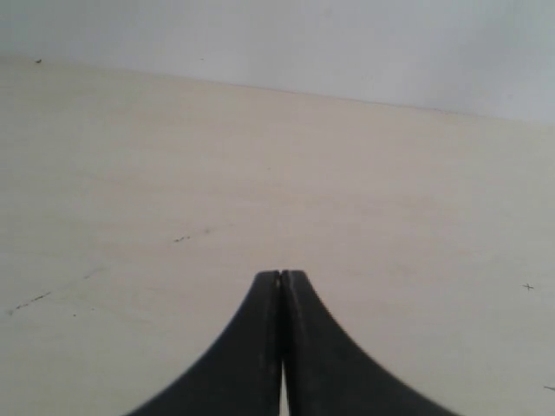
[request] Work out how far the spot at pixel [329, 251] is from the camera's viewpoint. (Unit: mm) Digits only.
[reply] 389
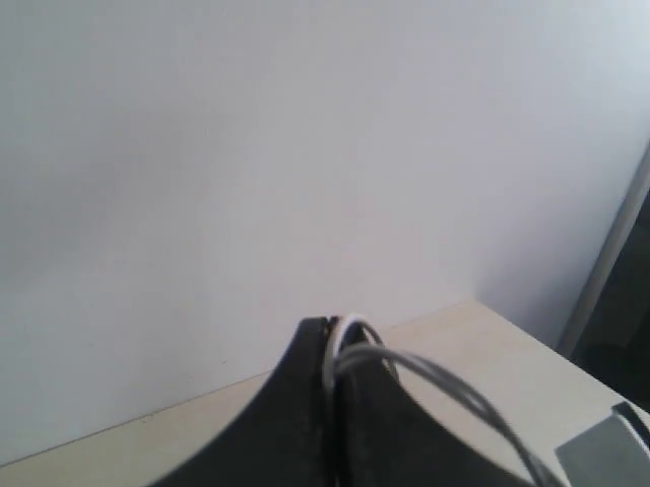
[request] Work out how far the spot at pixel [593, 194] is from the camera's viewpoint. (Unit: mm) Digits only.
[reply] 1093
